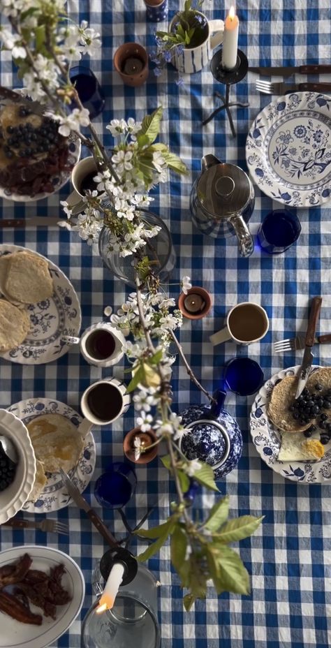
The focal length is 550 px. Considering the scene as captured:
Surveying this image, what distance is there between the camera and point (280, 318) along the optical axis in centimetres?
151

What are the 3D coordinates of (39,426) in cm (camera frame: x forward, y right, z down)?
(149, -34, 28)

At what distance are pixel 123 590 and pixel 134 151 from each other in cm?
105

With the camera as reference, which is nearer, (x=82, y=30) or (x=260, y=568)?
(x=82, y=30)

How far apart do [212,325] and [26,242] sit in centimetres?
56

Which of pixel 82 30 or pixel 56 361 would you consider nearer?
pixel 82 30

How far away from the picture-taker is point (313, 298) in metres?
1.50

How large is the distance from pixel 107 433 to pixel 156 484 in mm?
192

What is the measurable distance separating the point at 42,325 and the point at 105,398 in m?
0.27

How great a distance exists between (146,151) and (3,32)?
246mm

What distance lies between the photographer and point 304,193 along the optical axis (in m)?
1.48

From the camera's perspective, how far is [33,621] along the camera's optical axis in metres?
1.47

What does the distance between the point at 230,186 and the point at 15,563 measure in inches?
44.3

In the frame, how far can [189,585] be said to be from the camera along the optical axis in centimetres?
78

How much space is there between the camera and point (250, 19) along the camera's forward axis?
58.8 inches

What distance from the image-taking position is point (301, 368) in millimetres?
1463

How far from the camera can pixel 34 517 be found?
1.52m

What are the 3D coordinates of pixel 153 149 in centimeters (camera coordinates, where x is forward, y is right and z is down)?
(82, -2, -26)

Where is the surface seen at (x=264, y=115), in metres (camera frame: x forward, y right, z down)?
(1.47, 0.26, -0.55)

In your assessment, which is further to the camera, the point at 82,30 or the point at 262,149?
the point at 262,149

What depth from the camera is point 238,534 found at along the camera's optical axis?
2.52 feet
